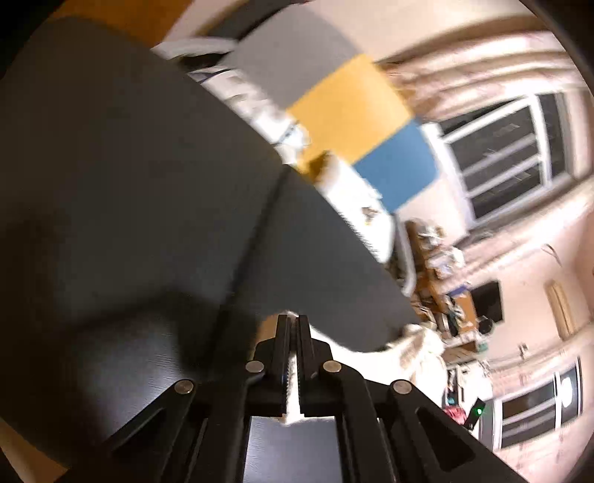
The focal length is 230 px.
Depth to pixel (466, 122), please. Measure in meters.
0.927
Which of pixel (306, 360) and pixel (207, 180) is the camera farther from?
pixel (207, 180)
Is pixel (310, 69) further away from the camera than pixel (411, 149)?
no
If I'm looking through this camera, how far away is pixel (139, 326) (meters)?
0.136
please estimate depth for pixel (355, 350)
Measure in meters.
0.344
